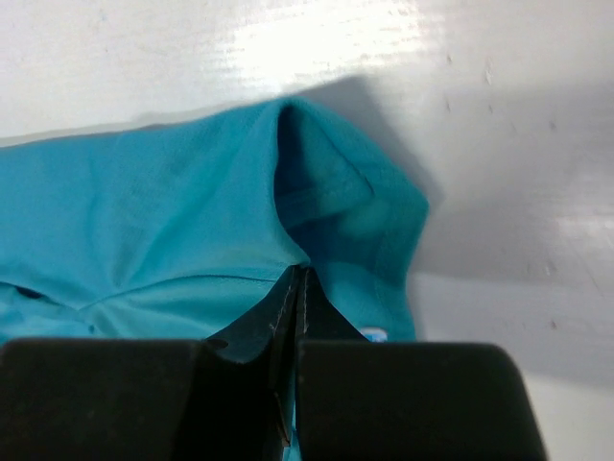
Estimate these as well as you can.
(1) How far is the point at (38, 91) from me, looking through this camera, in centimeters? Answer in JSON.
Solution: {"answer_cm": 18.5}
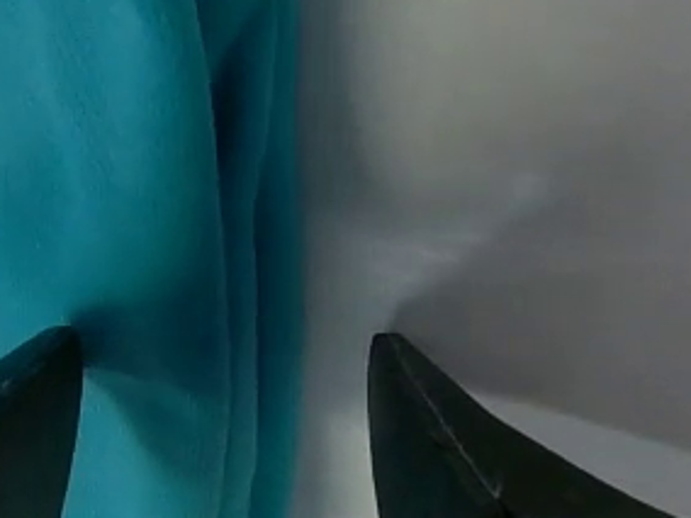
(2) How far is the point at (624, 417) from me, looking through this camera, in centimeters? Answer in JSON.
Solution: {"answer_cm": 13.6}
